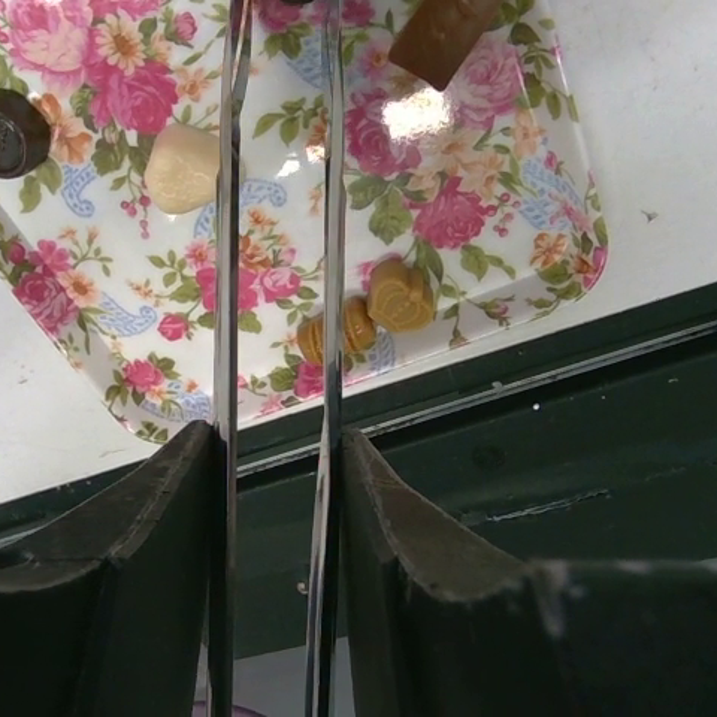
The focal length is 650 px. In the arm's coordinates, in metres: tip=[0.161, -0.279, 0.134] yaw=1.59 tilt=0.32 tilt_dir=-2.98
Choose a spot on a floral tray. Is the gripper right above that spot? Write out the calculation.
Floral tray: at (472, 197)
Where the gripper would land: (305, 242)
Offset right in the image ≈ 0.060 m
Offset up in the image ≈ 0.019 m
Image right, in the arm's axes = (cos(yaw), sin(yaw)) = (cos(1.59), sin(1.59)) = (-0.019, 1.000)
Image up, in the arm's axes = (-sin(yaw), cos(yaw)) = (-1.000, -0.019)
Move = offset right × image right + offset up × image up = 0.060 × (-0.019, 1.000) + 0.019 × (-1.000, -0.019) = (-0.020, 0.060) m
Target = tip + move = (0.161, -0.279) + (-0.020, 0.060) = (0.141, -0.219) m
Distance to move = √((-0.020)² + 0.060²) = 0.063 m
Lined up (within 0.02 m)? 0.063 ≥ 0.02, so no
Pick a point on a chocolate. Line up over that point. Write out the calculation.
Chocolate: at (6, 133)
Where the gripper would land: (305, 242)
Offset right in the image ≈ -0.103 m
Offset up in the image ≈ 0.043 m
Image right, in the arm's axes = (cos(yaw), sin(yaw)) = (cos(1.59), sin(1.59)) = (-0.019, 1.000)
Image up, in the arm's axes = (-sin(yaw), cos(yaw)) = (-1.000, -0.019)
Move = offset right × image right + offset up × image up = -0.103 × (-0.019, 1.000) + 0.043 × (-1.000, -0.019) = (-0.041, -0.104) m
Target = tip + move = (0.161, -0.279) + (-0.041, -0.104) = (0.120, -0.383) m
Distance to move = √((-0.041)² + (-0.104)²) = 0.112 m
Lined up before the move (within 0.02 m)? 0.112 ≥ 0.02, so no
